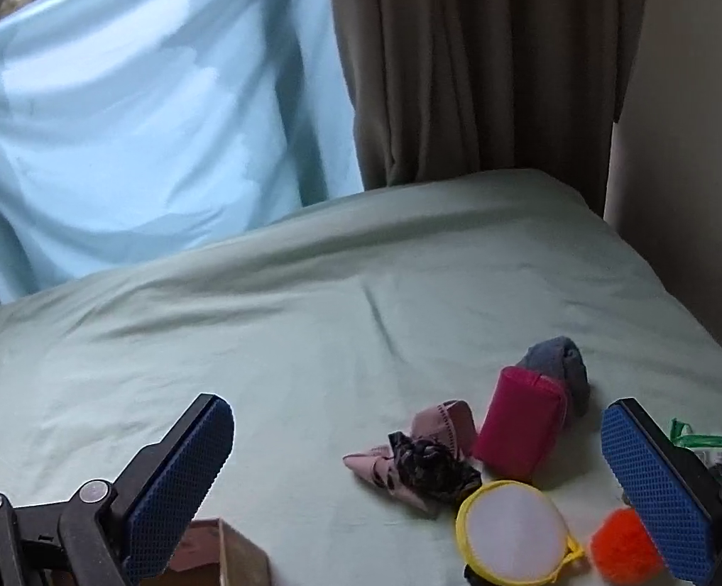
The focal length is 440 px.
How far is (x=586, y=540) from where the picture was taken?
29.7 centimetres

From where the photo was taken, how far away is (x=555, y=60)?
2.177 ft

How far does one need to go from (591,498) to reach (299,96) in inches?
33.63

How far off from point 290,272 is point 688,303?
689 millimetres

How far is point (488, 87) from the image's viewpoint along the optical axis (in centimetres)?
69.5

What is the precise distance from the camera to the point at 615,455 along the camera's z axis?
0.10 m

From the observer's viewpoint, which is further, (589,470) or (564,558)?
(589,470)

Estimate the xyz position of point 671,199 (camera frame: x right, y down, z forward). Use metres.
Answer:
(0.541, -0.165, 0.615)

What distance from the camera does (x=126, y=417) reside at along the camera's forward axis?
0.50 metres

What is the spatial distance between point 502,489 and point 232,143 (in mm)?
830

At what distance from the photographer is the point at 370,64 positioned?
0.61 metres

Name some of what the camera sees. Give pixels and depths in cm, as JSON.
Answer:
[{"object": "grey-blue sock roll", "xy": [561, 366], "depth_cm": 36.5}, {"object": "light blue sheet", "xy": [135, 103], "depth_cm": 76.6}, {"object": "orange pom-pom", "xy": [621, 547], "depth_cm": 23.8}, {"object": "green wipes pack", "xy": [720, 450], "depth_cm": 30.0}, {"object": "pink patterned cloth", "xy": [444, 422], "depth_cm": 38.6}, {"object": "magenta pouch", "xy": [518, 430], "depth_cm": 33.4}]

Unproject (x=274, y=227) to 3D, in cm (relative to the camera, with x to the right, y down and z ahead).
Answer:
(-14.2, -10.6, 69.6)

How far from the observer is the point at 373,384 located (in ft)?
1.58

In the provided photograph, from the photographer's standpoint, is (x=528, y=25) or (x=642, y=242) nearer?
(x=528, y=25)

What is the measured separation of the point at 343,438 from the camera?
43.6 cm

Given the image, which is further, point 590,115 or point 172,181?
point 172,181

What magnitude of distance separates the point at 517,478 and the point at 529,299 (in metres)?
0.25
